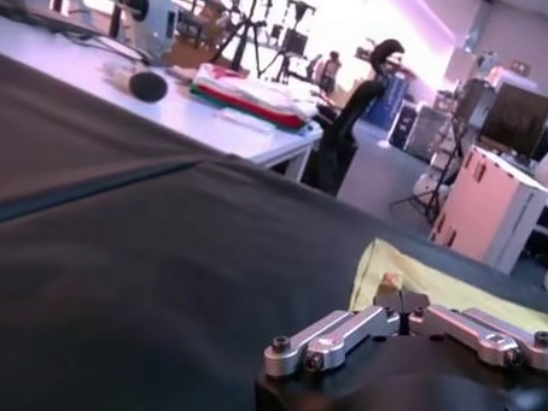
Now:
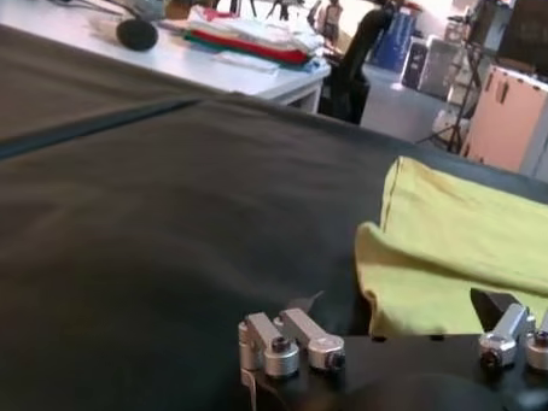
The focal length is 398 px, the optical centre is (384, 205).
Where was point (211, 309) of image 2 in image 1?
[192, 385]
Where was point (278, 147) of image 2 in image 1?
[266, 219]
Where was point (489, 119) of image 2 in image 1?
[465, 195]
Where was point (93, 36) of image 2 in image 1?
[105, 82]
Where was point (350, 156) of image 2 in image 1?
[331, 233]
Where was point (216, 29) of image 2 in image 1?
[222, 87]
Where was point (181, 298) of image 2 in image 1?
[167, 372]
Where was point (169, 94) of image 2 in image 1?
[173, 153]
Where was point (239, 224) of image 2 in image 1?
[224, 299]
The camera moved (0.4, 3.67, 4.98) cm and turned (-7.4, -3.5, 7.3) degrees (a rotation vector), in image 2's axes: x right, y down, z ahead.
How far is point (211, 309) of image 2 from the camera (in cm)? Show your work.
In image 1: (192, 385)
Lens distortion: small
Corrected for the turn = (192, 385) rotated by (7.4, 3.5, -7.3) degrees = (249, 342)
Shift in x = 249 - 211 = 38 px
Pixels from centre = 249 - 384 = -135 px
Depth = (focal length * move right - pixels from centre * move ahead) / shift = (398 * 0.4 - (-135) * 4.98) / 38 = (159.2 - (-672.3)) / 38 = 831.5 / 38 = 21.9 cm
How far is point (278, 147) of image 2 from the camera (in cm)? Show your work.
In image 1: (266, 219)
Lens distortion: small
Corrected for the turn = (266, 219) rotated by (7.4, 3.5, -7.3) degrees = (291, 181)
Shift in y = 181 - 147 = 34 px
Pixels from centre = 181 - 205 = -24 px
Depth = (focal length * move down - pixels from centre * move ahead) / shift = (398 * 3.67 - (-24) * 4.98) / 34 = (1460.66 - (-119.52)) / 34 = 1580.18 / 34 = 46.5 cm
